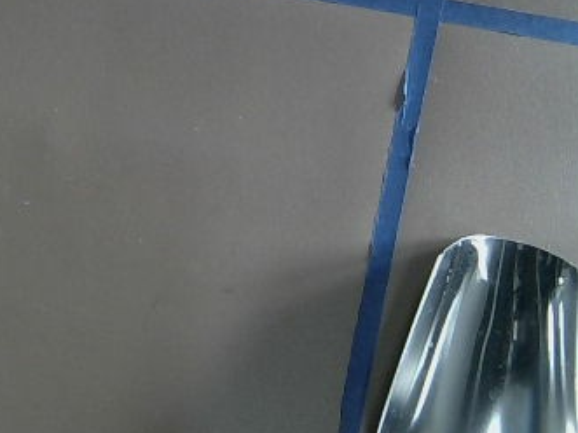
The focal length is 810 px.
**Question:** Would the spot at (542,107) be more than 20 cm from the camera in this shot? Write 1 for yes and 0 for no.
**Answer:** 1

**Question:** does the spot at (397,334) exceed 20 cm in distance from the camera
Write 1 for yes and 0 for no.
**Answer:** 1

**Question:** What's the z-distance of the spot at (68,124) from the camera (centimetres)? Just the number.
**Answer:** 35.2

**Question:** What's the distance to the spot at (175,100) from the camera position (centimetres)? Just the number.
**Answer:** 35.5

